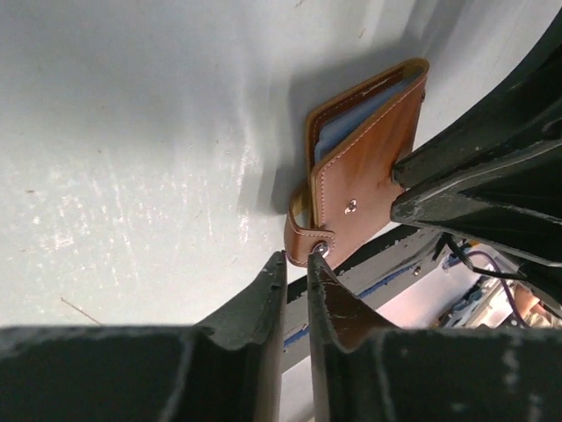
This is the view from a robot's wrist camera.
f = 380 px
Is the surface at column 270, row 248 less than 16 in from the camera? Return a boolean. true
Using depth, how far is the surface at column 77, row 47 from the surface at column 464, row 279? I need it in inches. 28.4 in
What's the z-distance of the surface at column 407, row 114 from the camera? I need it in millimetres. 181 mm
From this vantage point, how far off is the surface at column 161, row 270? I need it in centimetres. 16.5 cm
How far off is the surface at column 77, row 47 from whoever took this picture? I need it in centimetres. 9.4 cm
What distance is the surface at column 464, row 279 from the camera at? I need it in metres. 0.679 m
